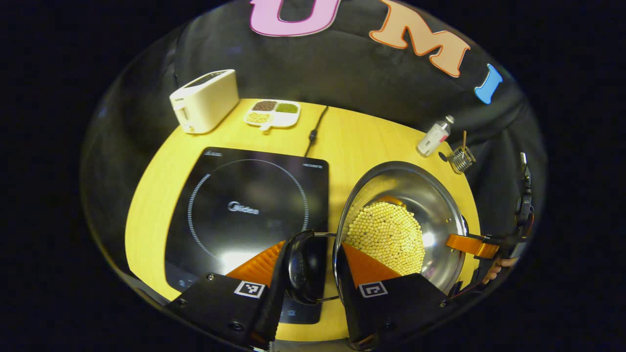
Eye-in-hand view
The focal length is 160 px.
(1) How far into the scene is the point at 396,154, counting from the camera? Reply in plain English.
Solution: That's 15.9in.
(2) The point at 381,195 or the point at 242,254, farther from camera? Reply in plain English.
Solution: The point at 381,195, by depth.
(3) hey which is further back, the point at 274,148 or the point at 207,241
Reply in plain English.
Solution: The farther one is the point at 274,148.
